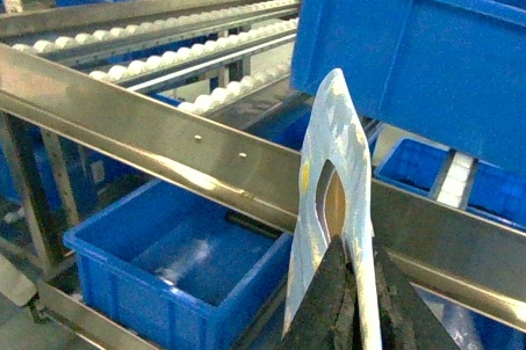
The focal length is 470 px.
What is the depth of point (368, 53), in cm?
55.2
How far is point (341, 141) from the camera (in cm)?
11.4
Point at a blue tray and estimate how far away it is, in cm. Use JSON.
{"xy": [157, 242], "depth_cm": 108.1}
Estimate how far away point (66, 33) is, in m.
0.795
